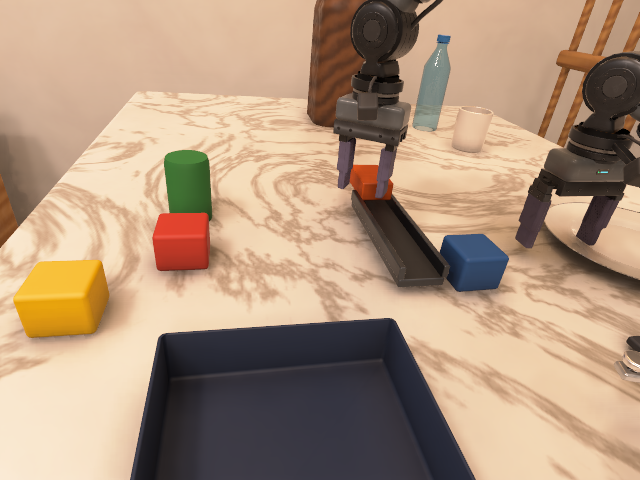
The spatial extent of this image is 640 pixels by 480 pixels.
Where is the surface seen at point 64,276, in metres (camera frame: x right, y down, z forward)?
(-0.240, 0.034, 0.382)

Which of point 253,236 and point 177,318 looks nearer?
point 177,318

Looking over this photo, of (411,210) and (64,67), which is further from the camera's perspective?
(64,67)

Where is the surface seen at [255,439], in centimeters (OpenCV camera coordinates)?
(-4.9, 15.1, 30.8)

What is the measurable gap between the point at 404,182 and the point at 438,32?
1.013 metres

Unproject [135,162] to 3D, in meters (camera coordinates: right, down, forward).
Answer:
(-0.346, -0.145, 0.762)

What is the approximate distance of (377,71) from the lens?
20.03 inches

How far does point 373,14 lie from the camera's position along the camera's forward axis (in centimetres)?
47.8

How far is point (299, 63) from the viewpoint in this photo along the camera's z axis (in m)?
1.476

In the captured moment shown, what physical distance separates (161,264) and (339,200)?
326 mm

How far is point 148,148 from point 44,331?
541 mm

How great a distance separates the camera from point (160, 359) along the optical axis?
313mm

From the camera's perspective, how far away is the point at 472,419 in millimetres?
345

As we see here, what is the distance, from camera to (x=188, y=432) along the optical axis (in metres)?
0.309

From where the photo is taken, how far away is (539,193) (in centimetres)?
53.5

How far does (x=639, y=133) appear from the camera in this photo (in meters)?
0.470

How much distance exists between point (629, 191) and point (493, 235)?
45.7cm

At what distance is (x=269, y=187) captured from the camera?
718 mm

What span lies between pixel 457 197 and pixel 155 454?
0.640m

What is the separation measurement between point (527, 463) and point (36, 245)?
0.573m

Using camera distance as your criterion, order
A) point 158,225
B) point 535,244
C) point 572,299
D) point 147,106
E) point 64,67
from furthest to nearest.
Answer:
1. point 64,67
2. point 147,106
3. point 535,244
4. point 572,299
5. point 158,225

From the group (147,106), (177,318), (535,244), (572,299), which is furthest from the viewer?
(147,106)

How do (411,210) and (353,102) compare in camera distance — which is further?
(411,210)
